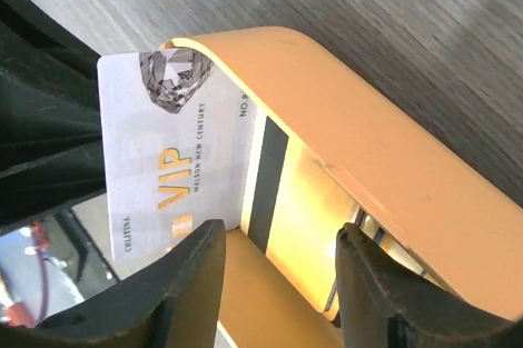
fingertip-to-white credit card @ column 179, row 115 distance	4.9cm
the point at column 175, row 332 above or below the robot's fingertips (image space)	below
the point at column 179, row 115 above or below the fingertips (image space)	above
